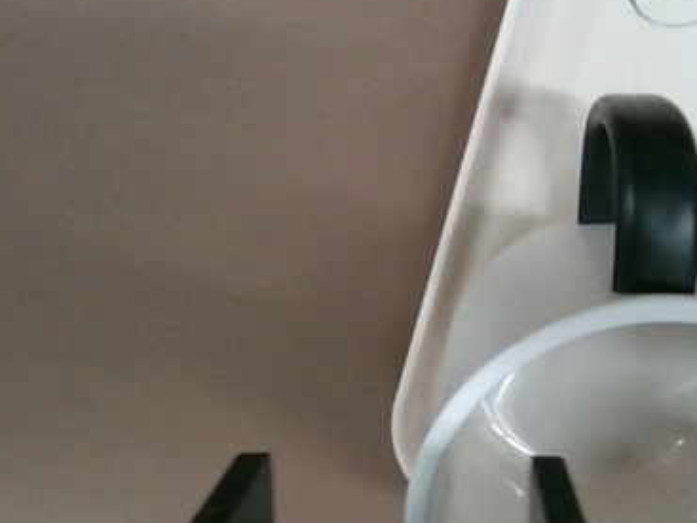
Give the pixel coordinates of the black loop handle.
(x=658, y=202)
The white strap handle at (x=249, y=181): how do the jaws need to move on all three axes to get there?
No white strap handle in this image
